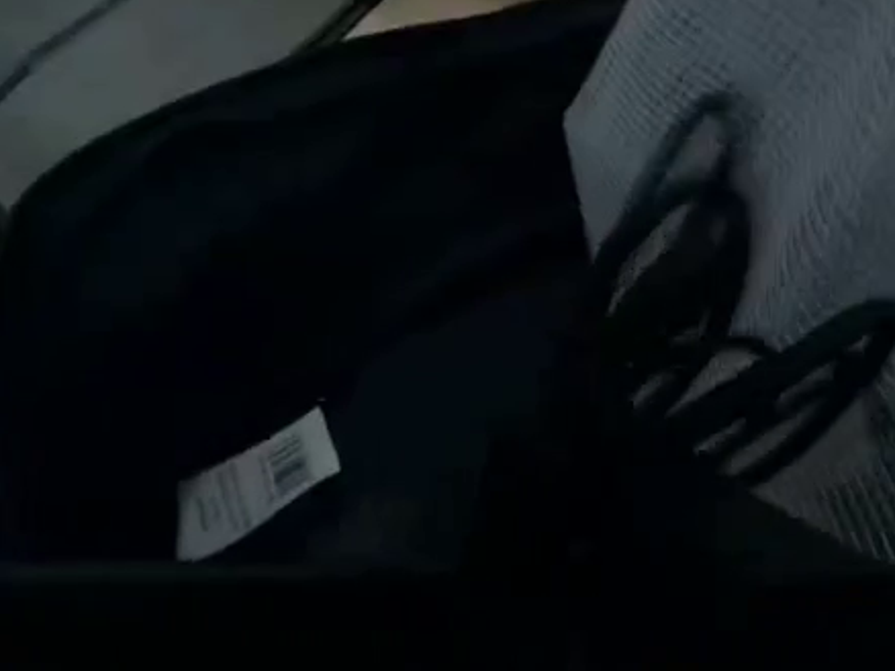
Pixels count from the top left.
Please report the distance between the fingertips and the white label located at 258,485. [meters] Format: JSON
Answer: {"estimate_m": 0.131}
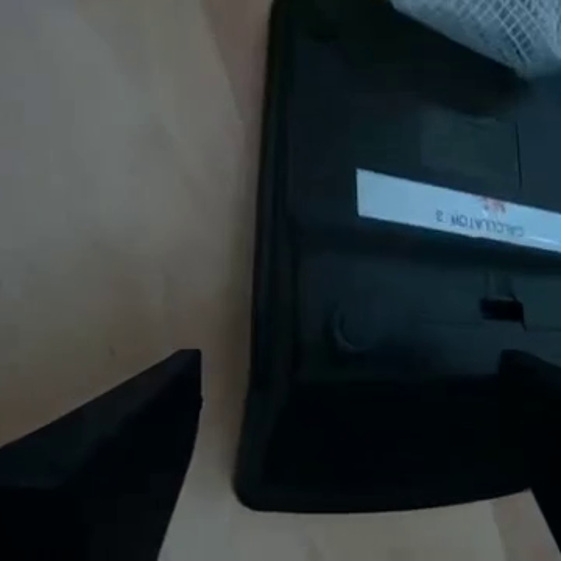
Please report the distance between the fingertips and the flat black calculator located at 440,267. [meters] Format: JSON
Answer: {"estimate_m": 0.033}
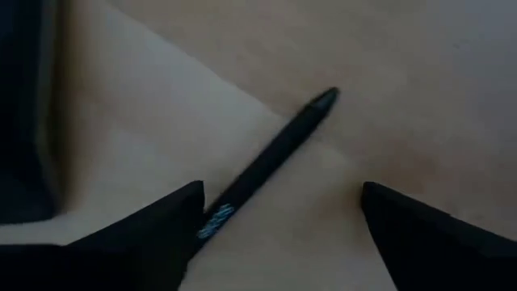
Please report the distance between the fingertips and the black pen located at 271,162. [meters] Format: JSON
Answer: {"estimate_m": 0.014}
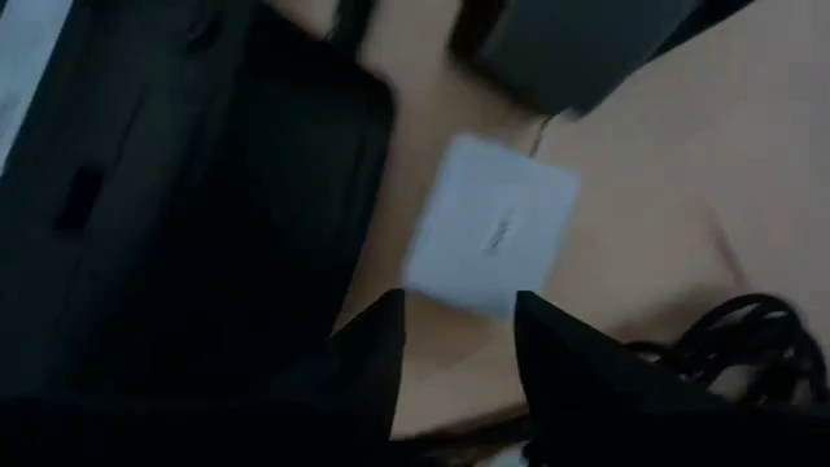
Please report the distance between the fingertips and the small white block located at 493,227. [meters] Format: JSON
Answer: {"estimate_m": 0.040}
